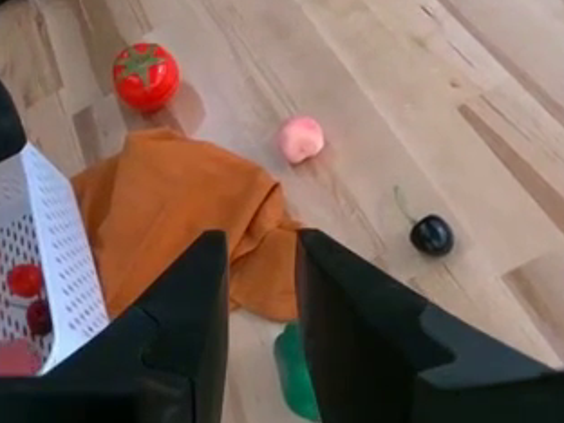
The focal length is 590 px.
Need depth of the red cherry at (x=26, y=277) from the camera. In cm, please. 41.9 cm
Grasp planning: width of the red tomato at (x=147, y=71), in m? 0.052 m
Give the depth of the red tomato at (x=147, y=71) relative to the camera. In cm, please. 46.6 cm
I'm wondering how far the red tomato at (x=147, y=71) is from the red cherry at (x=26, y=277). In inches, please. 7.1 in
